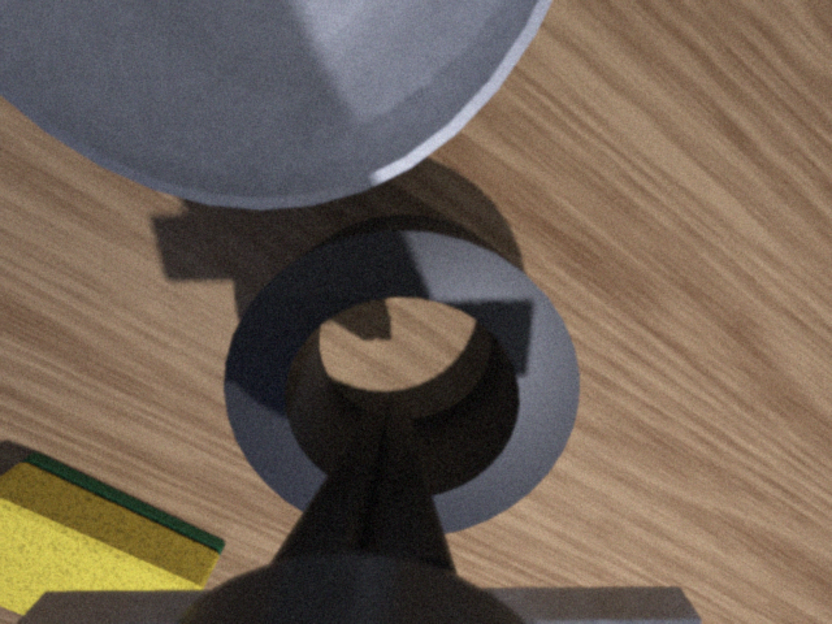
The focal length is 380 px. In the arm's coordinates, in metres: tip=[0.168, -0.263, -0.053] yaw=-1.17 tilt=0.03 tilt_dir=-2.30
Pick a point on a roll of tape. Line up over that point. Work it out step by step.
Roll of tape: pixel (455, 441)
Where the gripper would land: (395, 358)
Gap right in the picture ≈ 0.025 m
Gap up in the picture ≈ -0.026 m
Picture right, in the arm's axes = (cos(yaw), sin(yaw)) = (cos(-1.17), sin(-1.17)) = (0.390, -0.921)
Picture up, in the arm's axes = (-sin(yaw), cos(yaw)) = (0.921, 0.390)
Move = gap right × picture right + gap up × picture up = 0.025 × (0.390, -0.921) + (-0.026) × (0.921, 0.390) = (-0.014, -0.033) m
Goal = tip + move = (0.168, -0.263) + (-0.014, -0.033) = (0.154, -0.296) m
Length of the move = √((-0.014)² + (-0.033)²) = 0.036 m
Lined up already (within 0.02 m)? 0.036 ≥ 0.02, so no
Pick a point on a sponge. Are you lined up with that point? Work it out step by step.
Sponge: pixel (90, 538)
Where the gripper would land: (395, 358)
Gap right in the picture ≈ -0.139 m
Gap up in the picture ≈ -0.075 m
Picture right, in the arm's axes = (cos(yaw), sin(yaw)) = (cos(-1.17), sin(-1.17)) = (0.390, -0.921)
Picture up, in the arm's axes = (-sin(yaw), cos(yaw)) = (0.921, 0.390)
Move = gap right × picture right + gap up × picture up = -0.139 × (0.390, -0.921) + (-0.075) × (0.921, 0.390) = (-0.123, 0.099) m
Goal = tip + move = (0.168, -0.263) + (-0.123, 0.099) = (0.045, -0.164) m
Length of the move = √((-0.123)² + 0.099²) = 0.158 m
Lined up (within 0.02 m)? 0.158 ≥ 0.02, so no
